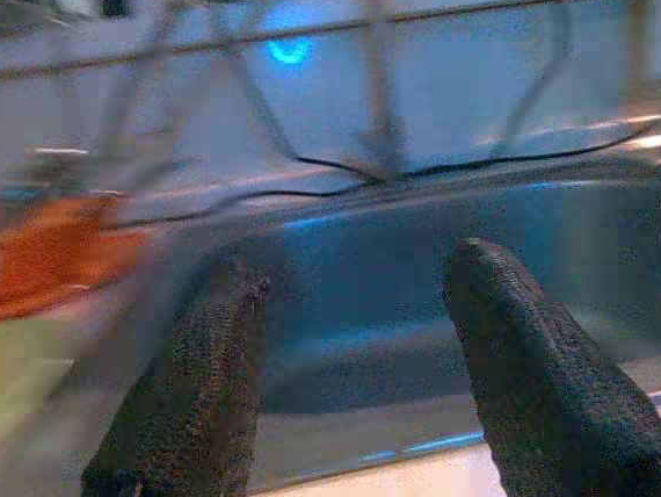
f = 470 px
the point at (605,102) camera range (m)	0.606
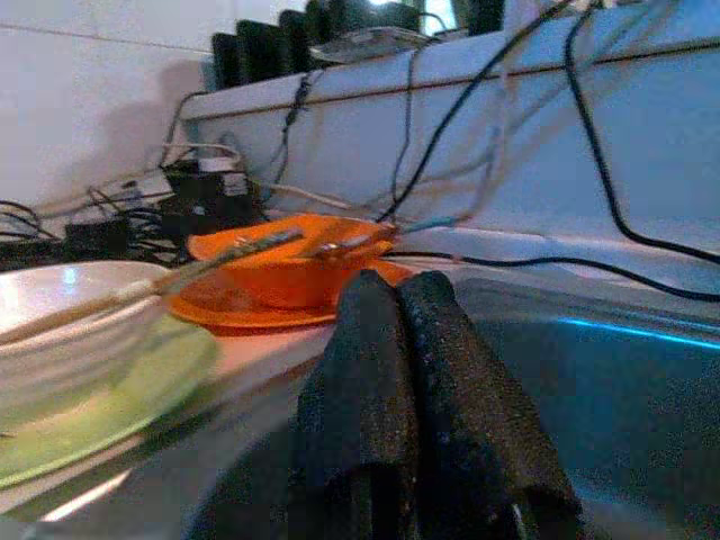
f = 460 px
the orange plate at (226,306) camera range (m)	0.402
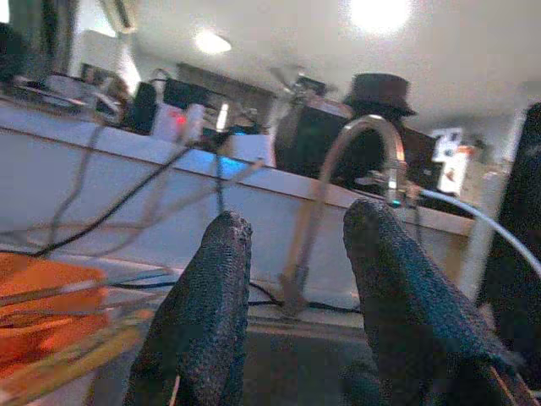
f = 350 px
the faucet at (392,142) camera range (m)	0.396
